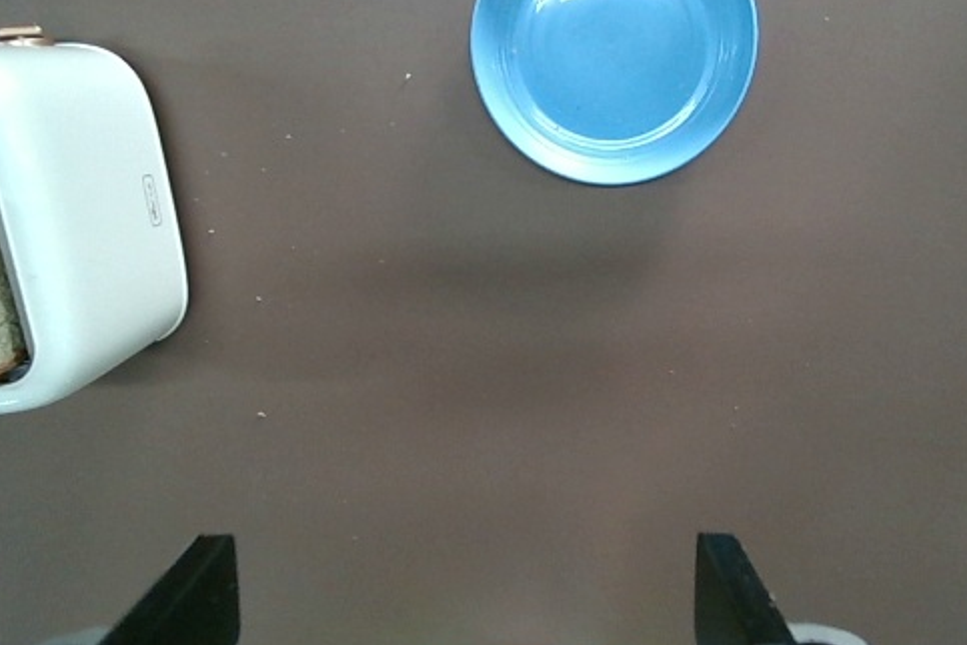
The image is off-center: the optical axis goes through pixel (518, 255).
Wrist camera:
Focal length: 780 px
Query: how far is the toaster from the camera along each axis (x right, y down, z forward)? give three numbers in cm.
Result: (-28.8, -8.0, 44.8)
